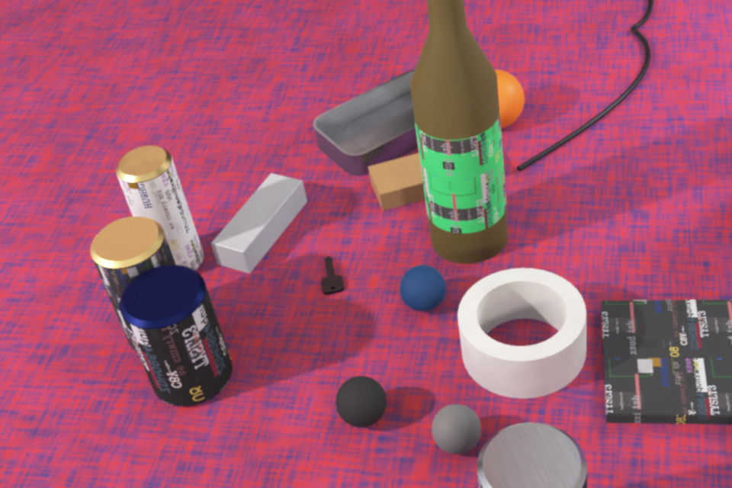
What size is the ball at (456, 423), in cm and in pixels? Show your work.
Physical size ≈ 3.9 cm
Edge pixels: (456, 404), (456, 454)
Size in the image = 454 - 404 = 50 px
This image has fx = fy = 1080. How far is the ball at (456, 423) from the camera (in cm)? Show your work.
Depth = focal length * physical size / size in the image = 1080 * 3.9 / 50 = 84.2 cm
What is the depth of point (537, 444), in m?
0.74
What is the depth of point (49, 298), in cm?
108.6
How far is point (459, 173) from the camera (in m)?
0.96
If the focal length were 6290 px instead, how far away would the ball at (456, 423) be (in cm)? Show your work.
Depth = focal length * physical size / size in the image = 6290 * 3.9 / 50 = 490.6 cm
